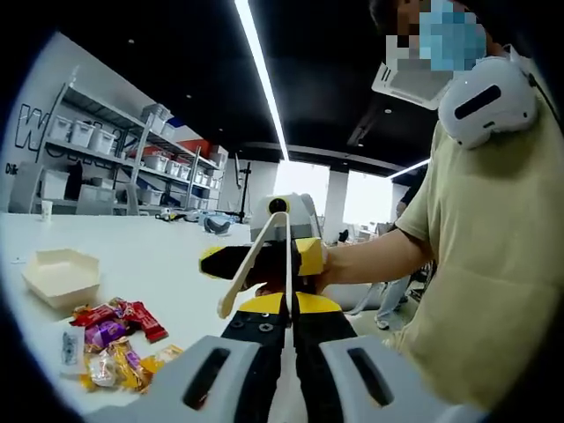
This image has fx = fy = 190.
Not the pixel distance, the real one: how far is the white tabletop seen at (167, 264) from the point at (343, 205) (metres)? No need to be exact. 5.2 m
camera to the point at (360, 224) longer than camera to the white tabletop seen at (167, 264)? yes
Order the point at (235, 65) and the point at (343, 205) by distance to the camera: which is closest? the point at (235, 65)
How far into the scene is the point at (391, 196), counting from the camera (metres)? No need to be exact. 5.1 m
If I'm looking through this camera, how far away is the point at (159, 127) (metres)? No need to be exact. 2.2 m
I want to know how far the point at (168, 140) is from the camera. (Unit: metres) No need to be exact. 2.5 m
